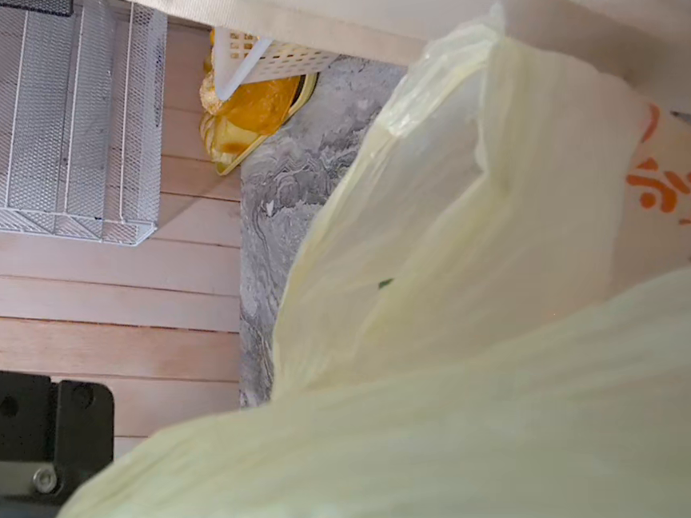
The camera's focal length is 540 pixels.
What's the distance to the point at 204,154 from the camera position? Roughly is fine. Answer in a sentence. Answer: Along the camera's viewing axis, the point at 204,154 is 0.79 metres out.
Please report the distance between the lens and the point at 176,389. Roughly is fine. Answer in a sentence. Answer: Relative to the camera, the point at 176,389 sits at a depth of 0.71 metres.
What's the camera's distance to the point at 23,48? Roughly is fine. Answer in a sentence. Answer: The camera is separated from the point at 23,48 by 0.55 metres.
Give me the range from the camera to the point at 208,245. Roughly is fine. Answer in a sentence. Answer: The distance between the lens and the point at 208,245 is 0.77 metres.
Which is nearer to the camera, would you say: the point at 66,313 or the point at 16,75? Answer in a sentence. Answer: Looking at the point at 66,313 and the point at 16,75, the camera sits closer to the point at 16,75.
